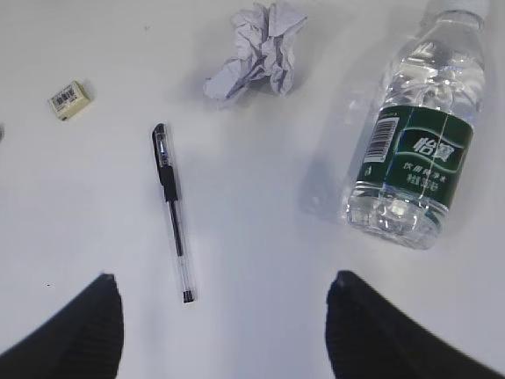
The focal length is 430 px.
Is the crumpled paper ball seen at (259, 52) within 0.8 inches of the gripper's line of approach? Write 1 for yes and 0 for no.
0
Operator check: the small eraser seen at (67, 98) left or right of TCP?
Left, I think.
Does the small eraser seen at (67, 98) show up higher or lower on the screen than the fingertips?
In the image, the small eraser seen at (67, 98) appears higher than the fingertips.
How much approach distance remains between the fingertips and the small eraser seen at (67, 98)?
Looks like 29.7 centimeters.
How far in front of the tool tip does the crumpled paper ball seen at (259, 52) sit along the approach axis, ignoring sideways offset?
About 23.6 centimeters along the axis.
